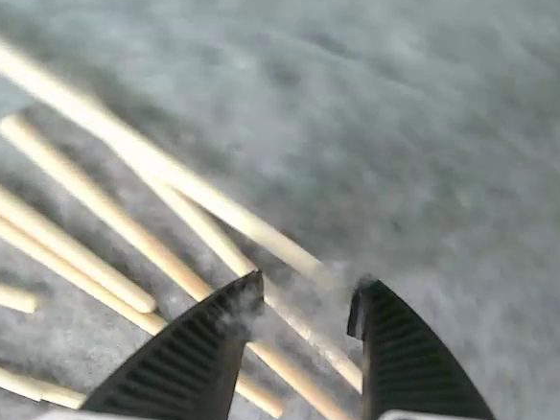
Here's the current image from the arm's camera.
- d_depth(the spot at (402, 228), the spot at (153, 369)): 3 centimeters.
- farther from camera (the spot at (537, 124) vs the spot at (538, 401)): The spot at (538, 401).
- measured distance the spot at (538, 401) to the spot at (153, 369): 13 centimeters.
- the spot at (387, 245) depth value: 12 centimeters.
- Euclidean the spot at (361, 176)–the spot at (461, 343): 7 centimeters.
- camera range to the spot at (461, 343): 14 centimeters.
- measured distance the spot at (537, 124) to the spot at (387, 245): 5 centimeters.
